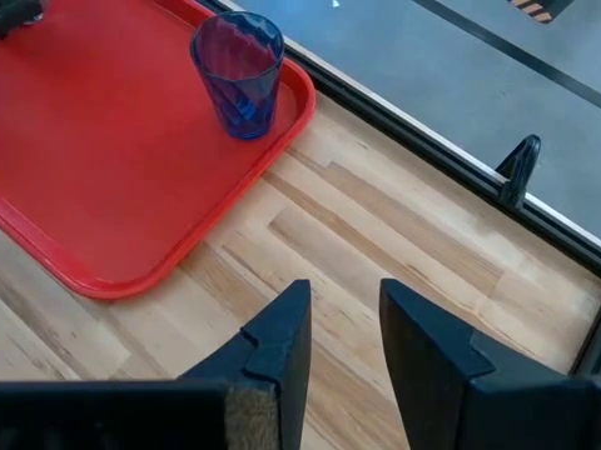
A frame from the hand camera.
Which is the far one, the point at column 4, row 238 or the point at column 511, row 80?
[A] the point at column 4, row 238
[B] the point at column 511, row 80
[B] the point at column 511, row 80
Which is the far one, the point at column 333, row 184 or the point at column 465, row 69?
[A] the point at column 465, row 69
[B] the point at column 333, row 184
[A] the point at column 465, row 69
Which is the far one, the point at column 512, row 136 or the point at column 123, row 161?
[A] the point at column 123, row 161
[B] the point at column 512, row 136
[B] the point at column 512, row 136
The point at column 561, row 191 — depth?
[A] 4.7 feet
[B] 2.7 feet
[A] 4.7 feet
